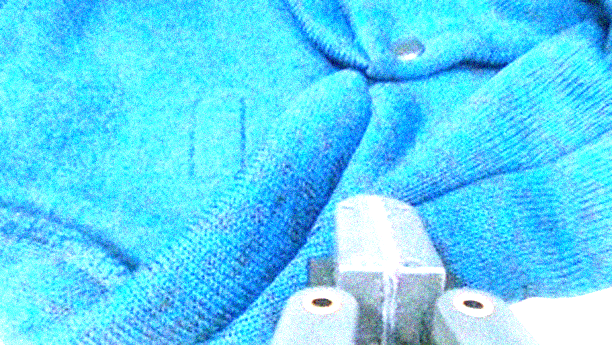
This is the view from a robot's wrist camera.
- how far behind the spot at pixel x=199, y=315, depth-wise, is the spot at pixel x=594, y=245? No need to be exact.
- That's about 1 inch.
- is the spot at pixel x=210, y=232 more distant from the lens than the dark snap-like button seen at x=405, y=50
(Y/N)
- N
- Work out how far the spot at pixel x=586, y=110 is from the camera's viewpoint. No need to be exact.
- About 5 inches from the camera.
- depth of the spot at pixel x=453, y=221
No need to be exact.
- I'd say 4 inches.
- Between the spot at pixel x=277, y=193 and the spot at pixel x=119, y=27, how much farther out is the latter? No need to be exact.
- Looks like 3 inches.
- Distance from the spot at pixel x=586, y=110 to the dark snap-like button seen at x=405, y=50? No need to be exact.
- ~2 inches
